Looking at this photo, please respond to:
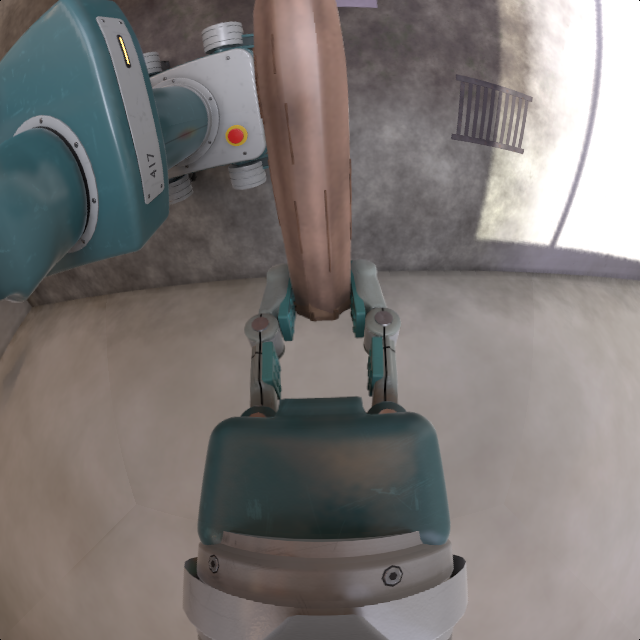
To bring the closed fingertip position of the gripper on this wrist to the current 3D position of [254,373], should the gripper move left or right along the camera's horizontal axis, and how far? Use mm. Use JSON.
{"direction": "left", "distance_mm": 22}

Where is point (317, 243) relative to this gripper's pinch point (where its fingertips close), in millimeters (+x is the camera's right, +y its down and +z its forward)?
(-2, -12, -32)

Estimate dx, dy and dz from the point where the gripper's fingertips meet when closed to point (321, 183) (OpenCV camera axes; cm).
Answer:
(-0.1, -2.6, -4.7)

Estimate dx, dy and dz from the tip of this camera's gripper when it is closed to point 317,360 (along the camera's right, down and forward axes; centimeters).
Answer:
(-1.0, 15.9, 85.2)

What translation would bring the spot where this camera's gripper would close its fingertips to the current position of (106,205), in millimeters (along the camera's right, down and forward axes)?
(-202, -95, 65)

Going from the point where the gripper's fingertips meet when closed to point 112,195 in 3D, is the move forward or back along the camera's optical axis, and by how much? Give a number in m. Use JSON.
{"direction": "forward", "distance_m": 0.059}

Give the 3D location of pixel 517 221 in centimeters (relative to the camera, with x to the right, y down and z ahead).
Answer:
(95.9, -47.9, 101.9)

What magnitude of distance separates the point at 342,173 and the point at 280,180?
19mm

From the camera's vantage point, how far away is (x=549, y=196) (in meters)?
0.89

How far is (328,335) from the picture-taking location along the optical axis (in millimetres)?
1045

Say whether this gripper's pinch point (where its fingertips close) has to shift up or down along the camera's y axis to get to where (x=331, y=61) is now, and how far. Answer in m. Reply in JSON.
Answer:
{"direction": "up", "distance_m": 0.055}

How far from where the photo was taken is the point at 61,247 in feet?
0.53

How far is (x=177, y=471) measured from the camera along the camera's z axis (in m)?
0.70

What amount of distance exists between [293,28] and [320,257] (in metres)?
0.07

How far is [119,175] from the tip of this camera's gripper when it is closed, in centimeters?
21.2

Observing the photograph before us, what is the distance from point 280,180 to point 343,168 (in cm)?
1.9

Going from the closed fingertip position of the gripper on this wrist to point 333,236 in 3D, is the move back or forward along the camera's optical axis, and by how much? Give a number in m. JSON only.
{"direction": "back", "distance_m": 0.033}

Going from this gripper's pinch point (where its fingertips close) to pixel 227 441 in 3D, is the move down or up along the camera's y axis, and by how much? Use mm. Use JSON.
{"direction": "down", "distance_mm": 41}

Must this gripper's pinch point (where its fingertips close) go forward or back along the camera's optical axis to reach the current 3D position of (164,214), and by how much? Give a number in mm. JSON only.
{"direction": "forward", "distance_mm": 141}

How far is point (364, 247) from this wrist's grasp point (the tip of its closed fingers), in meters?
1.13
